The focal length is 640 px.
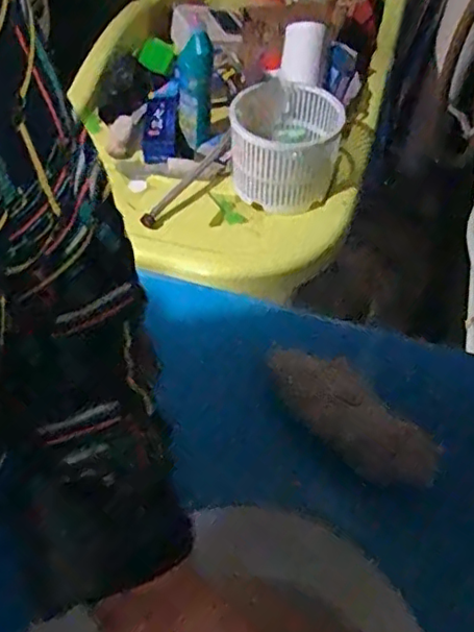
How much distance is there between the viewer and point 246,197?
3.581 ft

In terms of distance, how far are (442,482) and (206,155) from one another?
0.771m

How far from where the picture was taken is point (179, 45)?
136.8cm

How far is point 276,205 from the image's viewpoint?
1.078 m

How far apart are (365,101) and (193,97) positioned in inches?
12.91

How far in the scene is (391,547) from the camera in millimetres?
499

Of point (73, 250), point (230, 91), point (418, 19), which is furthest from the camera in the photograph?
point (418, 19)

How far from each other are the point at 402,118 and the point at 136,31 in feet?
2.100

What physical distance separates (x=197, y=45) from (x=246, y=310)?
62.1 cm

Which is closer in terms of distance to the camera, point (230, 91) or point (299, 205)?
point (299, 205)

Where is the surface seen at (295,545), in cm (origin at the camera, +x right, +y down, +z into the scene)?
(4.7, 18.6, 52.0)

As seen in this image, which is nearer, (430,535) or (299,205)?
(430,535)

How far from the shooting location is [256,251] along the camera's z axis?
1.082m

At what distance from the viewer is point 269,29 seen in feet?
3.878

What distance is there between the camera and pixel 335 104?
1017 mm

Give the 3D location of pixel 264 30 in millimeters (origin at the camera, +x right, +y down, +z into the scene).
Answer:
(51, -538, 1193)

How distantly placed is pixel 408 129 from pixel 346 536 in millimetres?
1204

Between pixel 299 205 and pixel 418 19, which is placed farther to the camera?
pixel 418 19

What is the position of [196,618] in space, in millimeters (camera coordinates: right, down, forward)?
(-33, 247, 523)

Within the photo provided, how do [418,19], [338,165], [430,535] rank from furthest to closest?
[418,19], [338,165], [430,535]

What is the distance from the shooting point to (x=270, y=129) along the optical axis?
1123mm

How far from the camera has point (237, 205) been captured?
3.586ft

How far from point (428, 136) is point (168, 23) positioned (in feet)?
2.085
